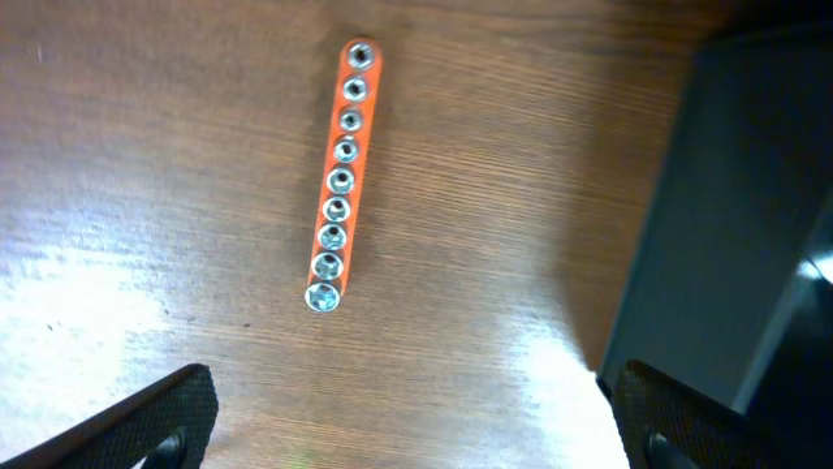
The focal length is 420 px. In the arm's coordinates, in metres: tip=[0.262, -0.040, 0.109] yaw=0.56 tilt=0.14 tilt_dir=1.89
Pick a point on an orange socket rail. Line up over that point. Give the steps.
Orange socket rail: pixel (359, 59)
Spot straight below the gripper: (408, 228)
Gap right in the image: about -0.020 m
Gap up in the image: about 0.076 m
Image right, in the arm's axes = (cos(yaw), sin(yaw)) = (cos(0.56), sin(0.56)) = (0.847, 0.531)
Image up, in the arm's axes = (-sin(yaw), cos(yaw)) = (-0.531, 0.847)
Move = gap right * image right + gap up * image up = -0.020 * (0.847, 0.531) + 0.076 * (-0.531, 0.847) = (-0.057, 0.054) m
Goal = tip + move = (0.262, -0.040) + (-0.057, 0.054) = (0.205, 0.014) m
Length of the move = sqrt((-0.057)^2 + 0.054^2) = 0.079 m
Lined up before the move (within 0.02 m)? 0.079 >= 0.02, so no
